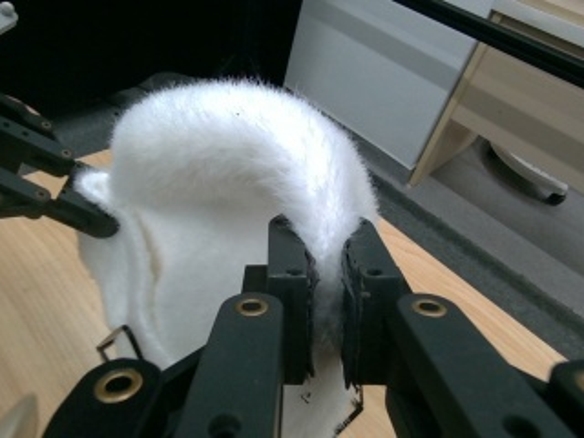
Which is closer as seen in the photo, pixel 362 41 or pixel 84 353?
pixel 84 353

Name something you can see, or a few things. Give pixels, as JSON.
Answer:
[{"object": "hat", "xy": [245, 172]}]

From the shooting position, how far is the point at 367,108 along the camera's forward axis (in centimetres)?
157.3

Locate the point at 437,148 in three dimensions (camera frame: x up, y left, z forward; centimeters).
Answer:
(26.7, -55.0, 151.6)

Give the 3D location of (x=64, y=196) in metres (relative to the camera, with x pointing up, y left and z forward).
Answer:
(0.013, 0.130, 0.223)

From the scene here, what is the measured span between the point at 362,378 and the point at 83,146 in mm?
1551

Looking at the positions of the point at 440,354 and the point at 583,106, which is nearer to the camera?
the point at 440,354

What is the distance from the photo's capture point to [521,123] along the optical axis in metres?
1.235

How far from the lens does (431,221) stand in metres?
1.505

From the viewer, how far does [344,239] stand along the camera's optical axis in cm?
9.8

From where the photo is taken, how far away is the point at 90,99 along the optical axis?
1485 mm

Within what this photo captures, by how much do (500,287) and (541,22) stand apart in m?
0.807

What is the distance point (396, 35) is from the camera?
1.357 metres

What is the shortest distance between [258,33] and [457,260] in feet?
3.631

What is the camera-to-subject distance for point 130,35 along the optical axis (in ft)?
4.681

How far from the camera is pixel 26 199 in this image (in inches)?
8.21

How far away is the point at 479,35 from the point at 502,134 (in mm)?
476

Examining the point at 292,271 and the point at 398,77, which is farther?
the point at 398,77
